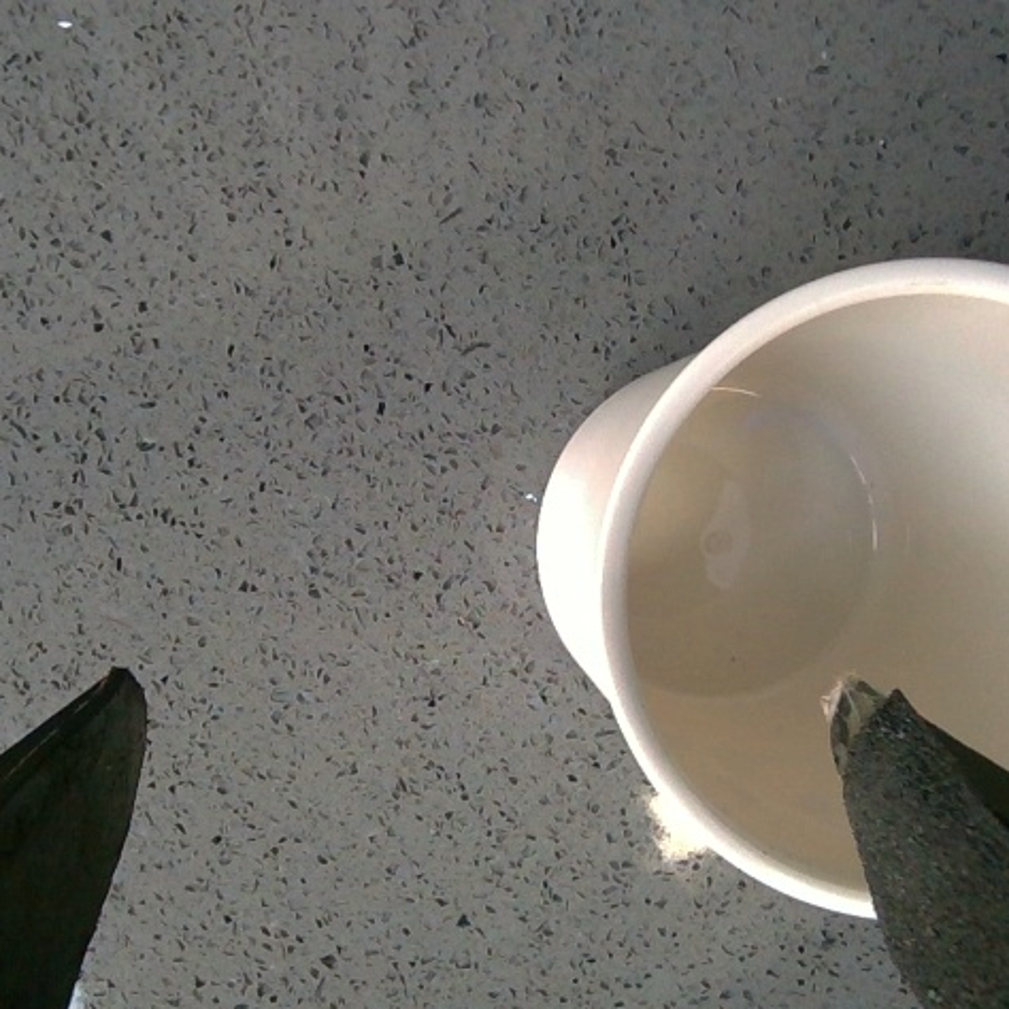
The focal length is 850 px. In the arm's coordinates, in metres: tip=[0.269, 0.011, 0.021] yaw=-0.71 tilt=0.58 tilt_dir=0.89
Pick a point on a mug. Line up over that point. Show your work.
Mug: at (844, 490)
Where the gripper would land: (442, 639)
Gap right in the image ≈ 0.094 m
Gap up in the image ≈ 0.038 m
Image right, in the arm's axes = (cos(yaw), sin(yaw)) = (cos(-0.71), sin(-0.71)) = (0.758, -0.652)
Image up, in the arm's axes = (-sin(yaw), cos(yaw)) = (0.652, 0.758)
Move = gap right × image right + gap up × image up = 0.094 × (0.758, -0.652) + 0.038 × (0.652, 0.758) = (0.096, -0.032) m
New position = tip + move = (0.269, 0.011) + (0.096, -0.032) = (0.365, -0.021) m
Distance to move = √(0.096² + (-0.032)²) = 0.101 m
Lined up already (within 0.02 m)? 0.101 ≥ 0.02, so no
